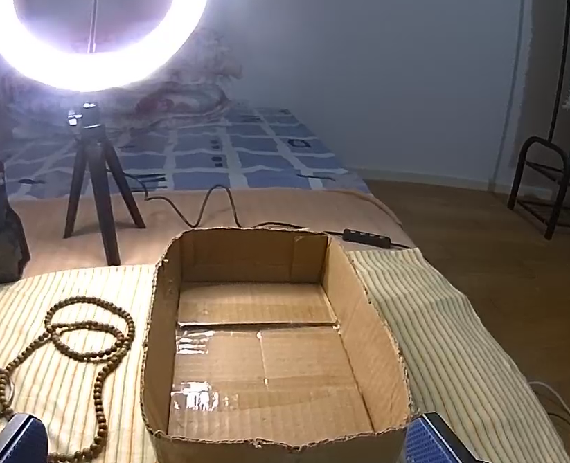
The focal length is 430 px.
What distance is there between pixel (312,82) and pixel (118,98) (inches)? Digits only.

33.9

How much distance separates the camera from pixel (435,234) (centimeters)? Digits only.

149.1

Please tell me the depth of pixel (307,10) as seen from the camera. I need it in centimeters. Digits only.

159.7

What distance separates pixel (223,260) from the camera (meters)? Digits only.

0.448

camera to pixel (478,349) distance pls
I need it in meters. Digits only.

0.402

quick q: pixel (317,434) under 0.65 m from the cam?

Yes.

